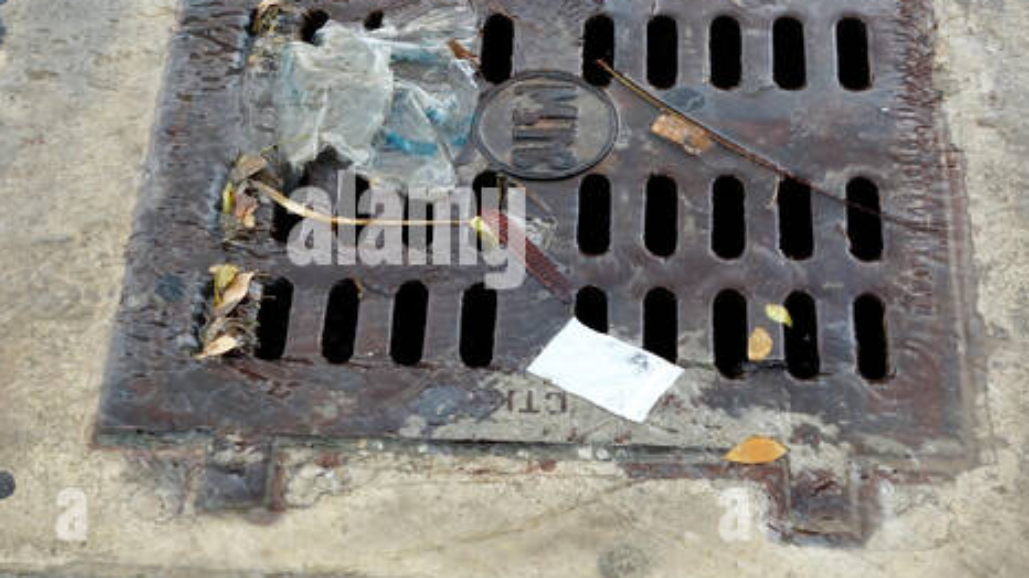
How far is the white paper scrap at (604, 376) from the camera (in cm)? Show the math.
Endpoints: (548, 342), (662, 398)
True size ≈ 15.2 cm
Size in pixels = √((662 − 548)² + (398 − 342)²) = 127 px
Focal length ≈ 1880 px
Depth = focal length × true size ÷ size in pixels = 1880 × 15.2 ÷ 127 = 225.0 cm
